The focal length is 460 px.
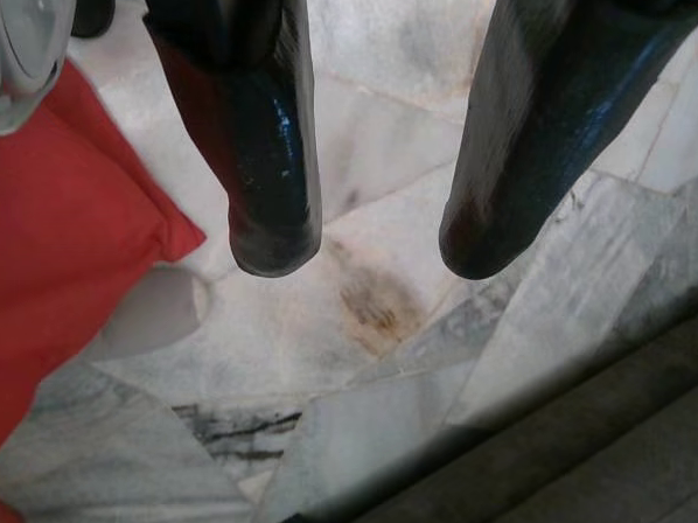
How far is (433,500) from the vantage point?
2.502 ft

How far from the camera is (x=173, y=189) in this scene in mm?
563

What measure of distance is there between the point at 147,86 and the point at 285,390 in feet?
1.55

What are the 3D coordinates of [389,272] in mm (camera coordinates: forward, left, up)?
(712, -62, -18)

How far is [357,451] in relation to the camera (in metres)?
0.83

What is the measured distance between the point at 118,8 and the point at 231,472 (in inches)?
26.64

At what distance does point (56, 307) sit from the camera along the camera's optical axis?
393 millimetres

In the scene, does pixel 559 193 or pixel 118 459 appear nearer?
pixel 559 193

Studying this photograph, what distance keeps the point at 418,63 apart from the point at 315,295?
1.151 feet

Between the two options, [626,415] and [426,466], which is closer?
[626,415]

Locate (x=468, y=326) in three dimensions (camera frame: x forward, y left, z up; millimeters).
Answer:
(809, -210, -114)

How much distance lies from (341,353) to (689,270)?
76.1 centimetres

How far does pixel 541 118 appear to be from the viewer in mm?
57

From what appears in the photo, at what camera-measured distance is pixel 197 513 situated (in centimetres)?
76.2

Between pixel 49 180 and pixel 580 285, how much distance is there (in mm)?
850

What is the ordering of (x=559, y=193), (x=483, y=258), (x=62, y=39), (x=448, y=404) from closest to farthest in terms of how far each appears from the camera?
(x=559, y=193) → (x=483, y=258) → (x=62, y=39) → (x=448, y=404)

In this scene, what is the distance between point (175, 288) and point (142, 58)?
0.27 meters

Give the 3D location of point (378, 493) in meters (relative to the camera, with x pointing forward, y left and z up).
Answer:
(0.890, -0.058, -0.452)

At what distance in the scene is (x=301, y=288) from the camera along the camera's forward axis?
0.67 metres

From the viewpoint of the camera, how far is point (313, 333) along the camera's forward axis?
2.318ft

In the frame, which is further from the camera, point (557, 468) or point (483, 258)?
point (557, 468)

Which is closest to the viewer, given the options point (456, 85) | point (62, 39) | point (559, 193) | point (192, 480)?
point (559, 193)

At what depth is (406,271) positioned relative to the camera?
722mm
